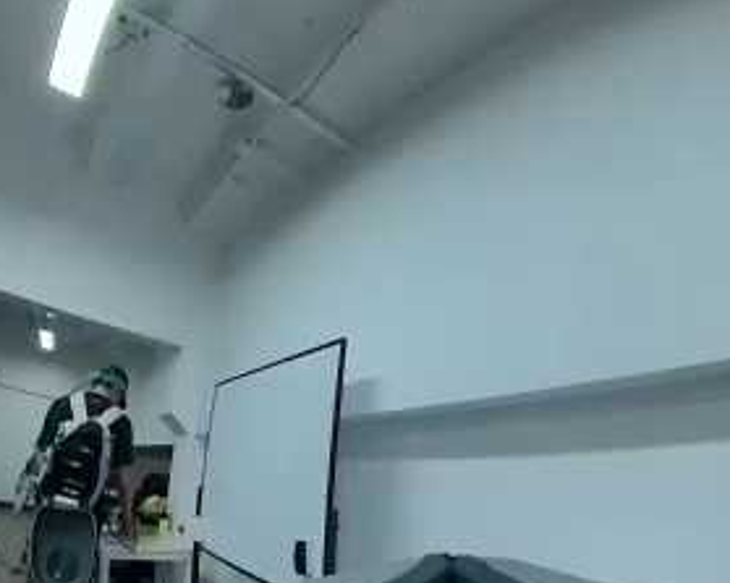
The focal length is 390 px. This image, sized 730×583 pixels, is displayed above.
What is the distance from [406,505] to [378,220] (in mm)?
1201

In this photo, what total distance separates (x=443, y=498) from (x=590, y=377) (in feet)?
2.14

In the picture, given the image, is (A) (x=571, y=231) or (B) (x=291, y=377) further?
(B) (x=291, y=377)

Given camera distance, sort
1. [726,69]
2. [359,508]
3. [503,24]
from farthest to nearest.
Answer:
1. [503,24]
2. [359,508]
3. [726,69]

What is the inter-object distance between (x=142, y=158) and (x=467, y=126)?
2275mm

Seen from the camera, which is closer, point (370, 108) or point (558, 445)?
point (558, 445)

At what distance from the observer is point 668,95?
0.94 metres

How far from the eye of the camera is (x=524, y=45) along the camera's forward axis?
1551mm

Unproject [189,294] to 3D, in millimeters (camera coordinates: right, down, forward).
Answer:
(-1383, -5, 3113)

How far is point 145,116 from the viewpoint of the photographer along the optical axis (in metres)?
2.35

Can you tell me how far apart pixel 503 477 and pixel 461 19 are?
1.90 m

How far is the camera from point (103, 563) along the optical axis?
1.66m

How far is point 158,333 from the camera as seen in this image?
9.406 ft

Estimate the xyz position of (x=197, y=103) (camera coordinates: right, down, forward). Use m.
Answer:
(-0.995, -1.113, 2.265)

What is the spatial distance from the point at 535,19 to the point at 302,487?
2160 mm

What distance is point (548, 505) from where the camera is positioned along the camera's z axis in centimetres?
88.6

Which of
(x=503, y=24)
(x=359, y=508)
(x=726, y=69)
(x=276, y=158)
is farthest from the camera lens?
(x=276, y=158)

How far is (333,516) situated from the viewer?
109.9 cm

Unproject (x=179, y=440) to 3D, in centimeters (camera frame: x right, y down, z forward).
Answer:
(-146.3, 109.0, 284.5)

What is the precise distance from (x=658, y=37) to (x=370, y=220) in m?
1.36

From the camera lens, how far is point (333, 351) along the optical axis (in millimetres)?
1388

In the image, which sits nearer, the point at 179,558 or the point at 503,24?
the point at 503,24

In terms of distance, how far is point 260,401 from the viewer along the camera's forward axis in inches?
66.59
